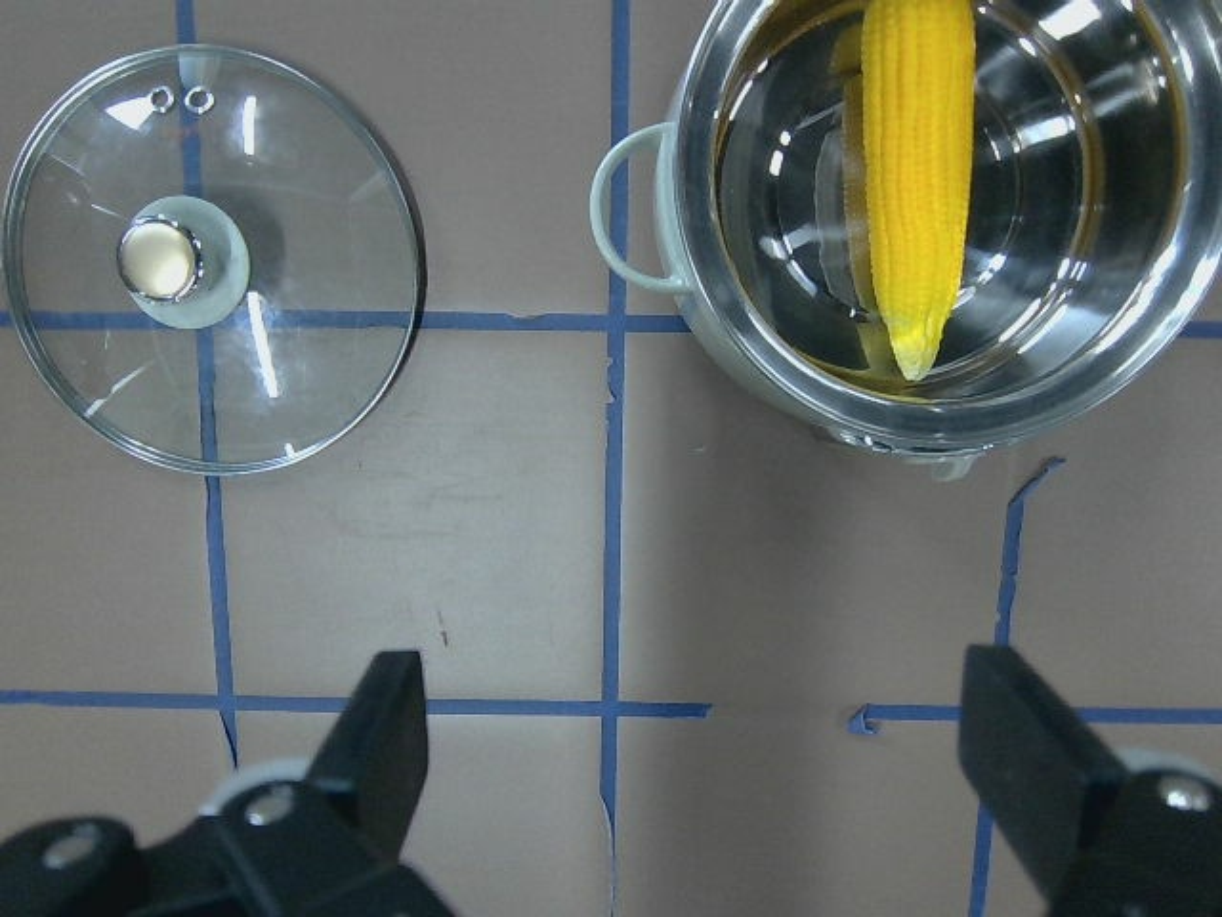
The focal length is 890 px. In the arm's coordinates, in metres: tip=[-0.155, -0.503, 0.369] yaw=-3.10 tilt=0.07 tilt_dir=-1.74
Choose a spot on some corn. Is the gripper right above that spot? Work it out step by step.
Corn: pixel (919, 42)
Spot straight below the gripper: (652, 433)
Gap right in the picture ~ 0.118 m
Gap up in the picture ~ 0.184 m
Picture right, in the arm's axes = (cos(yaw), sin(yaw)) = (cos(-3.10), sin(-3.10)) = (-0.999, -0.042)
Picture up, in the arm's axes = (-sin(yaw), cos(yaw)) = (0.042, -0.999)
Move = gap right * picture right + gap up * picture up = 0.118 * (-0.999, -0.042) + 0.184 * (0.042, -0.999) = (-0.110, -0.189) m
Goal = tip + move = (-0.155, -0.503) + (-0.110, -0.189) = (-0.265, -0.692) m
Distance to move = sqrt((-0.110)**2 + (-0.189)**2) = 0.219 m
Lined up (within 0.02 m)? 0.219 >= 0.02, so no
